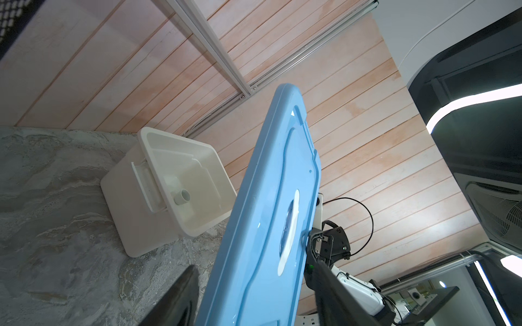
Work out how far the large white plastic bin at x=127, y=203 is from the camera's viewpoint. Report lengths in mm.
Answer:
The camera is 376 millimetres from the large white plastic bin at x=127, y=203.
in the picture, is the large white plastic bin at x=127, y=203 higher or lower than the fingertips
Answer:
The large white plastic bin at x=127, y=203 is higher in the picture.
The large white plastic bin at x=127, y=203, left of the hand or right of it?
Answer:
From what I can see, left.
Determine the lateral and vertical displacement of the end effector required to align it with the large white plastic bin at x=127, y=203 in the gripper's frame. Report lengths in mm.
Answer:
To center the large white plastic bin at x=127, y=203 on the tool axis, the gripper moves 260 millimetres to the left and 141 millimetres down.
